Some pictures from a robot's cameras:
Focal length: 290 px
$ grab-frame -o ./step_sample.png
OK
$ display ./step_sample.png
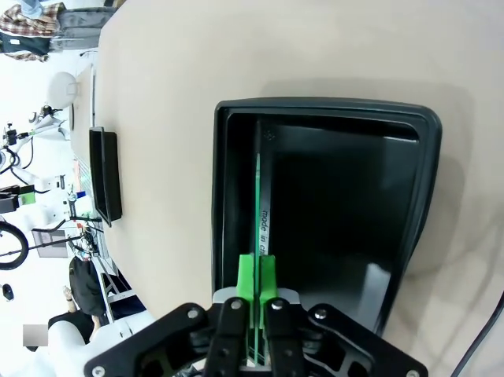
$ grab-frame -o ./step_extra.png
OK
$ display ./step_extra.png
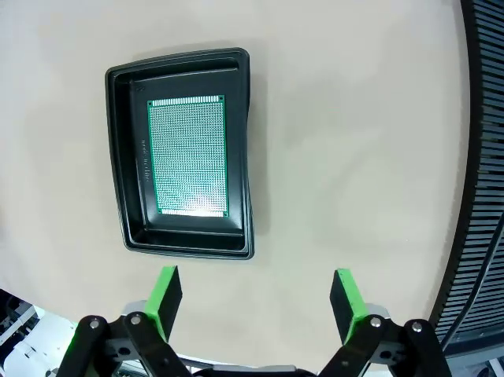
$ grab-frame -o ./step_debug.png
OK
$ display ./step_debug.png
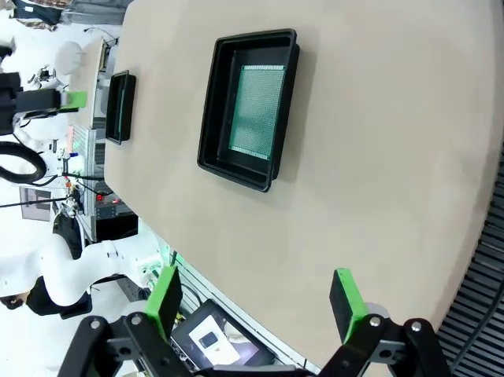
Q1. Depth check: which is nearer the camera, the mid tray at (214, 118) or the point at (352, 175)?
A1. The point at (352, 175)

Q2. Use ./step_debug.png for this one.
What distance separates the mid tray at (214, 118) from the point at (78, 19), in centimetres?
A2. Approximately 252.7 centimetres

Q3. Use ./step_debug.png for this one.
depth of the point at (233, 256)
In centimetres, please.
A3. Approximately 41.4 centimetres

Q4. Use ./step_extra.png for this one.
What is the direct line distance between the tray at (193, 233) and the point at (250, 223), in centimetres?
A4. Approximately 7.6 centimetres

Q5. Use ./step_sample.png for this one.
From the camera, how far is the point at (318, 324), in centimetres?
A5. Approximately 9.4 centimetres

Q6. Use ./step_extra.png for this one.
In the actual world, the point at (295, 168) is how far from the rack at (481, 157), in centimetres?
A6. Approximately 18.8 centimetres

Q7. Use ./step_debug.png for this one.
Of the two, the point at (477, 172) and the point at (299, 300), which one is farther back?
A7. The point at (299, 300)

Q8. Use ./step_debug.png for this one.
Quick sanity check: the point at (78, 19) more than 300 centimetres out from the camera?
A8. No

